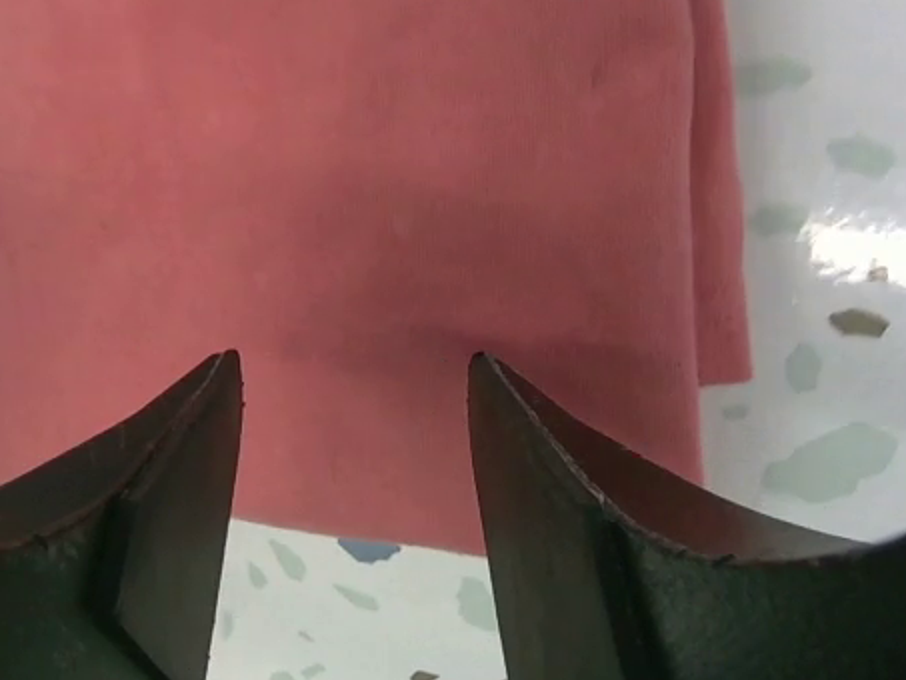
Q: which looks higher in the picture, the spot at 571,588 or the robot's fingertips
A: the robot's fingertips
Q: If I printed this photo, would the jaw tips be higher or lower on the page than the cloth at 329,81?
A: lower
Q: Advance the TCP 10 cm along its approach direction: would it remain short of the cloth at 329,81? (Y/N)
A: N
